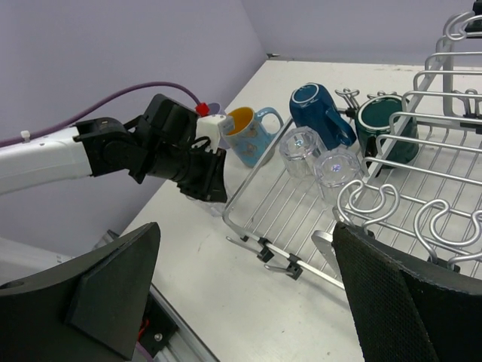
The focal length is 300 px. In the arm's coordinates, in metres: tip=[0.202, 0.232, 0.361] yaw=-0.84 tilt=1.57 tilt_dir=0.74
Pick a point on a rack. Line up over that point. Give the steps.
Rack: pixel (288, 216)
Going straight down, the gripper lands at: (368, 348)
Gap right in the image ≈ -0.091 m
Gap up in the image ≈ 0.234 m
Image right, in the arm's axes = (cos(yaw), sin(yaw)) = (cos(-0.84), sin(-0.84)) = (0.667, -0.745)
Image up, in the arm's axes = (-sin(yaw), cos(yaw)) = (0.745, 0.667)
Move = gap right * image right + gap up * image up = -0.091 * (0.667, -0.745) + 0.234 * (0.745, 0.667) = (0.114, 0.224) m
Goal = tip + move = (0.202, 0.232) + (0.114, 0.224) = (0.316, 0.456) m
Length of the move = sqrt(0.114^2 + 0.224^2) = 0.251 m
Already lined up (within 0.02 m)? 0.251 >= 0.02, so no
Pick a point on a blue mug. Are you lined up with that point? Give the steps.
Blue mug: pixel (312, 105)
Going straight down, the gripper lands at: (368, 348)
Gap right in the image ≈ 0.019 m (measured in the arm's xy plane; from this camera angle, the point appears left of the landing spot)
Gap up in the image ≈ 0.325 m
Image right, in the arm's axes = (cos(yaw), sin(yaw)) = (cos(-0.84), sin(-0.84)) = (0.667, -0.745)
Image up, in the arm's axes = (-sin(yaw), cos(yaw)) = (0.745, 0.667)
Move = gap right * image right + gap up * image up = 0.019 * (0.667, -0.745) + 0.325 * (0.745, 0.667) = (0.255, 0.203) m
Goal = tip + move = (0.202, 0.232) + (0.255, 0.203) = (0.457, 0.435) m
Length of the move = sqrt(0.255^2 + 0.203^2) = 0.326 m
Lined up (within 0.02 m)? 0.326 >= 0.02, so no
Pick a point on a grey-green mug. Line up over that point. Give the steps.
Grey-green mug: pixel (372, 124)
Going straight down, the gripper lands at: (368, 348)
Gap right in the image ≈ 0.093 m
Gap up in the image ≈ 0.263 m
Image right, in the arm's axes = (cos(yaw), sin(yaw)) = (cos(-0.84), sin(-0.84)) = (0.667, -0.745)
Image up, in the arm's axes = (-sin(yaw), cos(yaw)) = (0.745, 0.667)
Move = gap right * image right + gap up * image up = 0.093 * (0.667, -0.745) + 0.263 * (0.745, 0.667) = (0.258, 0.106) m
Goal = tip + move = (0.202, 0.232) + (0.258, 0.106) = (0.460, 0.338) m
Length of the move = sqrt(0.258^2 + 0.106^2) = 0.279 m
Already lined up (within 0.02 m)? 0.279 >= 0.02, so no
